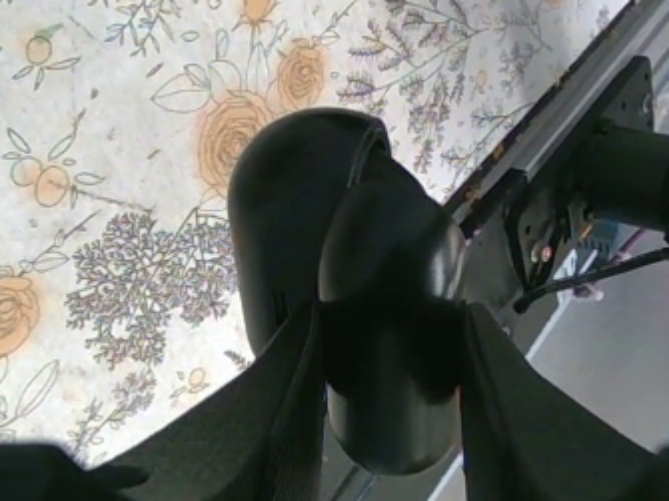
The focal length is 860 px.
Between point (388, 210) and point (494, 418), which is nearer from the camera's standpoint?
point (494, 418)

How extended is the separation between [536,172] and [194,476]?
452 millimetres

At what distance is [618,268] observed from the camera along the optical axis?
21.26 inches

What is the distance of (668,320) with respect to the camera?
78.1cm

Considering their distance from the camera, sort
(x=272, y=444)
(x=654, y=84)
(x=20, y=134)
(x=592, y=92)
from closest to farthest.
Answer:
(x=272, y=444), (x=20, y=134), (x=592, y=92), (x=654, y=84)

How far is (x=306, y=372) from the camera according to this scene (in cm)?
11.3

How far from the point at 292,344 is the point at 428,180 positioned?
321 mm

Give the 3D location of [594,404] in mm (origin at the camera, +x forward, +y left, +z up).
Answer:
(680, -209, -123)

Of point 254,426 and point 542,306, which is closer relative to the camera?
point 254,426

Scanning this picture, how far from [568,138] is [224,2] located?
284mm

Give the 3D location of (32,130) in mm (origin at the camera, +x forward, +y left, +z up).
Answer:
(266, 90, 36)

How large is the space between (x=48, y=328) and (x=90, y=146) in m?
0.060

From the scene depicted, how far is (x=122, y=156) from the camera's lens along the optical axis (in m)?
0.292

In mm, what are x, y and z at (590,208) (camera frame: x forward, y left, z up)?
(553, -169, 28)

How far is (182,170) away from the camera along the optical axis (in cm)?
31.3

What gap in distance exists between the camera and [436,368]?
136 mm

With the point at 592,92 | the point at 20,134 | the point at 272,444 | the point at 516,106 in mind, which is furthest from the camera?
the point at 592,92

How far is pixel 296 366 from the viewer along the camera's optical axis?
0.365 ft

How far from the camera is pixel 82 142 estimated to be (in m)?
0.279

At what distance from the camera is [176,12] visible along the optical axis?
29.4 cm

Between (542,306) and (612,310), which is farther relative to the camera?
(612,310)

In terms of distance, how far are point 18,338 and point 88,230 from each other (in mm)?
40

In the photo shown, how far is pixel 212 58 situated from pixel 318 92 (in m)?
0.059
